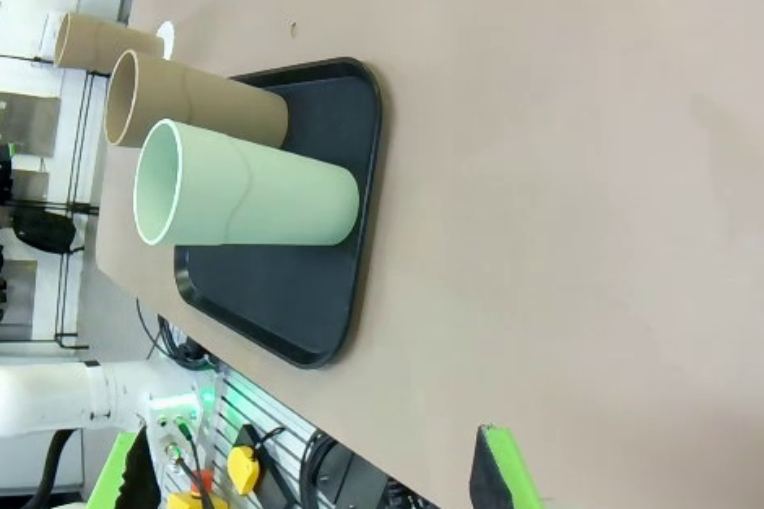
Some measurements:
I'd like to know the width of the mint cup at pixel x=210, y=187. Tell me briefly.

Around 7 cm across.

